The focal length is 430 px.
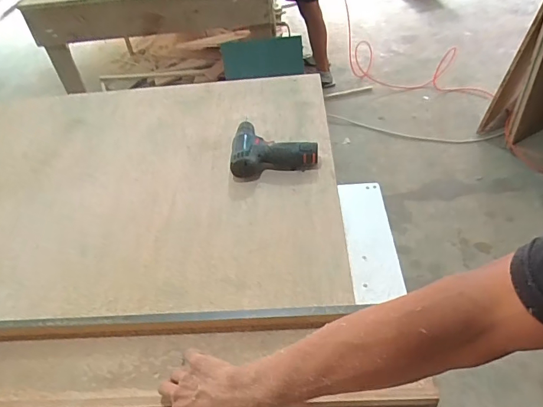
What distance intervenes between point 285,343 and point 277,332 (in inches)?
0.78

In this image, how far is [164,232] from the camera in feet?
2.781

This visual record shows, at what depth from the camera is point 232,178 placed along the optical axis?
3.007 ft

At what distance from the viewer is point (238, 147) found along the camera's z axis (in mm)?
923

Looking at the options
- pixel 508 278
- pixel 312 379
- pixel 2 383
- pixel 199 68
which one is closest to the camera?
pixel 508 278

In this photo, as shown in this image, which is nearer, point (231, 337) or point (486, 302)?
point (486, 302)

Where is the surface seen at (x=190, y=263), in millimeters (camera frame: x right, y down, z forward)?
(-145, 108, 782)

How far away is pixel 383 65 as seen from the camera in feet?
8.640

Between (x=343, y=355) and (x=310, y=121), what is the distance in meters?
0.736

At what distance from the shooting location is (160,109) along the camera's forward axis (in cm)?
115.9

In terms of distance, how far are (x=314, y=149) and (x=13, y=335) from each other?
629 mm

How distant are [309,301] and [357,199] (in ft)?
0.817

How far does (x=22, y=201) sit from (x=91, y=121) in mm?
282

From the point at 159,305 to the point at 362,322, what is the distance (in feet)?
1.414

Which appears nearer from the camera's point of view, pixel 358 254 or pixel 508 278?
pixel 508 278

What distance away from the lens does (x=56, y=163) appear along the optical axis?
1017 mm

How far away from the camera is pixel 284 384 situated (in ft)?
1.385

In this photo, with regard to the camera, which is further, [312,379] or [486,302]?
[312,379]

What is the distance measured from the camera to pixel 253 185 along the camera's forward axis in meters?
0.912

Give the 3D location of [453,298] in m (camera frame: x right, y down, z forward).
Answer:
(0.142, 0.074, 0.336)

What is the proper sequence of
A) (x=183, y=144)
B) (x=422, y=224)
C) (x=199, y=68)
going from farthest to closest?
(x=199, y=68) > (x=422, y=224) > (x=183, y=144)

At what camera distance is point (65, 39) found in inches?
76.70

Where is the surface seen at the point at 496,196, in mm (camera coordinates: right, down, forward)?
(962, -32, 1833)
